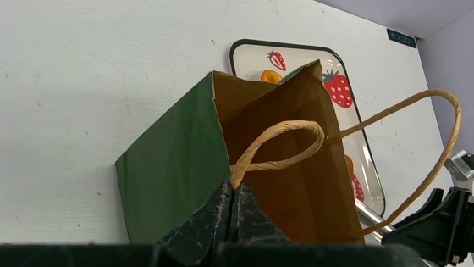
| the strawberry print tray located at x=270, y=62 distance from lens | 23.7 in |
